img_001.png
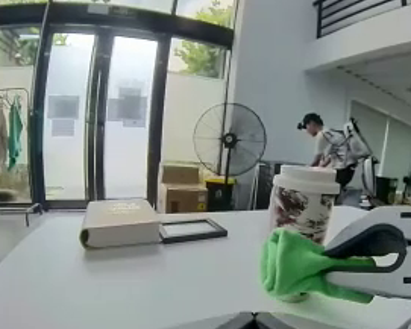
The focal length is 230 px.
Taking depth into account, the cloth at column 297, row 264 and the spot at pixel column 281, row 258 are 0.02 m apart.
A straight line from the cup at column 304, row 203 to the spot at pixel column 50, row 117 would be 3.36 m long.
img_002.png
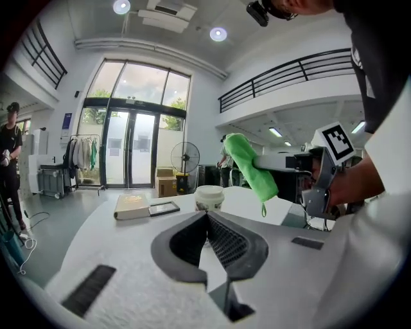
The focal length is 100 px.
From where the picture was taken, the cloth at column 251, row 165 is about 0.18 m away.
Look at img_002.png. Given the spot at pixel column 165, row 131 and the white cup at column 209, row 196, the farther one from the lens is the spot at pixel column 165, row 131.
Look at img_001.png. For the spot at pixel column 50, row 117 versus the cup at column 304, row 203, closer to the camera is the cup at column 304, row 203.
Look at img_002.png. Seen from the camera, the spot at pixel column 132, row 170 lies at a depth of 2.49 m.
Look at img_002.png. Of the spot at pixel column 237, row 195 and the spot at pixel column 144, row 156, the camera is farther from the spot at pixel column 144, row 156.
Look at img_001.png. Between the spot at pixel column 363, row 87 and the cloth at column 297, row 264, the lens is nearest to the cloth at column 297, row 264.
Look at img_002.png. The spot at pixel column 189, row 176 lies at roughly 3.00 m from the camera.
